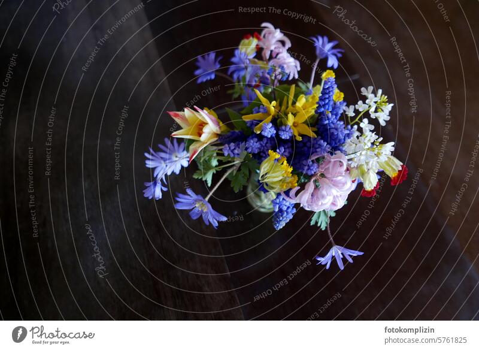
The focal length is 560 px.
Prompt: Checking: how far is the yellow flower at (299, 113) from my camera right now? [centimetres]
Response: 39.5 centimetres

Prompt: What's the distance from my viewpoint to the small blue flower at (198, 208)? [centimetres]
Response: 42.7 centimetres

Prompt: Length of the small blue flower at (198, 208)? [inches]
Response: 1.6 inches

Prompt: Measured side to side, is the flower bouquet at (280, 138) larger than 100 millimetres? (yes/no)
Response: yes

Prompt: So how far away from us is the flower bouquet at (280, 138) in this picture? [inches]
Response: 15.9 inches

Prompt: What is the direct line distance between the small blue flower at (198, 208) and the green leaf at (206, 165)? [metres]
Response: 0.035 metres

